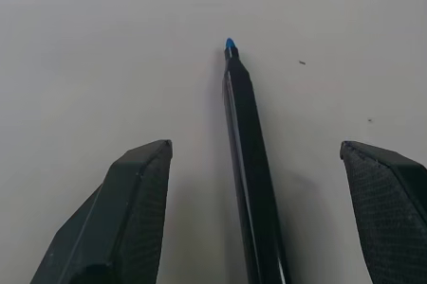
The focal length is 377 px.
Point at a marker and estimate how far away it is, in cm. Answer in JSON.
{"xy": [253, 207], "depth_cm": 9.9}
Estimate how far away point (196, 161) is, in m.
0.113
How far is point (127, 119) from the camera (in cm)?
11.8
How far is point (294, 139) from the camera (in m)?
0.121
